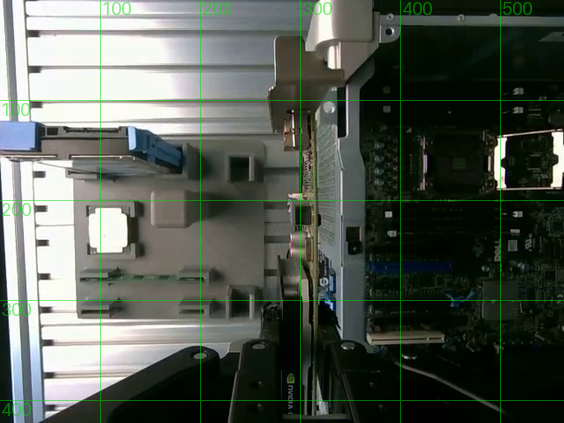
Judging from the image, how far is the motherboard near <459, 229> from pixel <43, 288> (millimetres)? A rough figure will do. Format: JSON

{"estimate_mm": 493}

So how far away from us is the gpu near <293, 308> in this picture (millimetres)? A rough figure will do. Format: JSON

{"estimate_mm": 135}

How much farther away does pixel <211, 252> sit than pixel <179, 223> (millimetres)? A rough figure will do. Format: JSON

{"estimate_mm": 141}

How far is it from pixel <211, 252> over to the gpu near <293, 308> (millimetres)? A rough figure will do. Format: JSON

{"estimate_mm": 282}

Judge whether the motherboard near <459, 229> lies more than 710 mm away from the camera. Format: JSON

{"estimate": false}

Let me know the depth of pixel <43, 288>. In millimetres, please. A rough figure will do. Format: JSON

{"estimate_mm": 408}

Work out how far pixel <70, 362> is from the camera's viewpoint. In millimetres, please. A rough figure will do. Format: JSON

{"estimate_mm": 412}

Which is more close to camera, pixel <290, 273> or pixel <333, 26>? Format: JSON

{"estimate": "pixel <290, 273>"}

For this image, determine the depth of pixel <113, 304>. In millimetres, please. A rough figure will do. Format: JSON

{"estimate_mm": 388}

